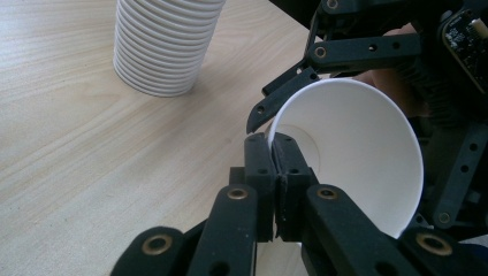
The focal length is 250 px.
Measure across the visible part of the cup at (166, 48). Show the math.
True size ≈ 7.3 cm
Opposite edges: (114, 48), (206, 48)
Size in the image = 206 - 114 = 92 px
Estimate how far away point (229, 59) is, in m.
0.304
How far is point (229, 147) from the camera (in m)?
0.214
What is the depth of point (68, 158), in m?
0.151
